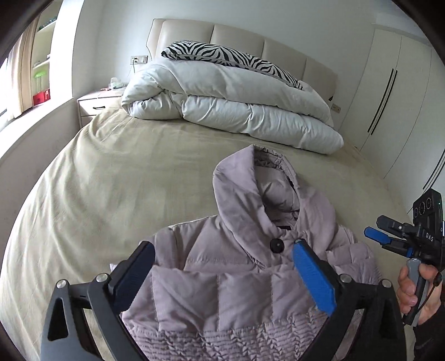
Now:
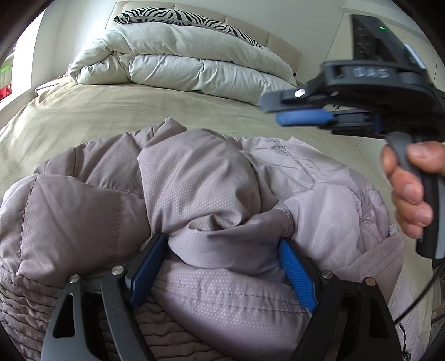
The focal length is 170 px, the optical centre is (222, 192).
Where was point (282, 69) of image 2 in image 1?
[321, 112]
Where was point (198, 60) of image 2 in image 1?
[246, 105]
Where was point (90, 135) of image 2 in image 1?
[169, 202]
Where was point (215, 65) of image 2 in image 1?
[262, 112]
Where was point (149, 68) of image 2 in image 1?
[201, 111]
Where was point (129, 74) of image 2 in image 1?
[181, 113]
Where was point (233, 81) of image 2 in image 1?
[277, 128]
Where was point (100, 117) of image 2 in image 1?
[171, 178]
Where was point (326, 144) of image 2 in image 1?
[355, 188]
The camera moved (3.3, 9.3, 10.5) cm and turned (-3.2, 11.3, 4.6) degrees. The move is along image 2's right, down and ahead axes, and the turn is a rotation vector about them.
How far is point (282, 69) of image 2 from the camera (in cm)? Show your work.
Match in image 1: (321, 112)
Lens distortion: too large to triangulate
Depth by eye ≈ 52.3 cm
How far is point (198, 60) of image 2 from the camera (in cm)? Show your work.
Match in image 1: (246, 105)
Lens distortion: too large to triangulate
Depth by eye ≈ 43.5 cm
